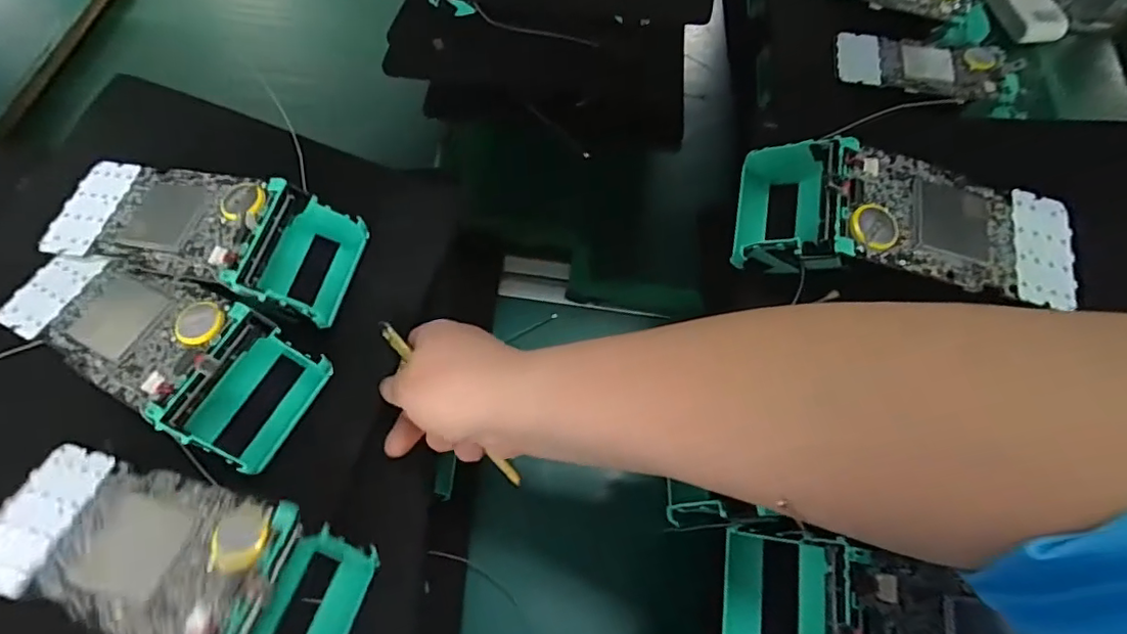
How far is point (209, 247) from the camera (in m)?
0.319
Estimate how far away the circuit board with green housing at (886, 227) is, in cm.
30.9
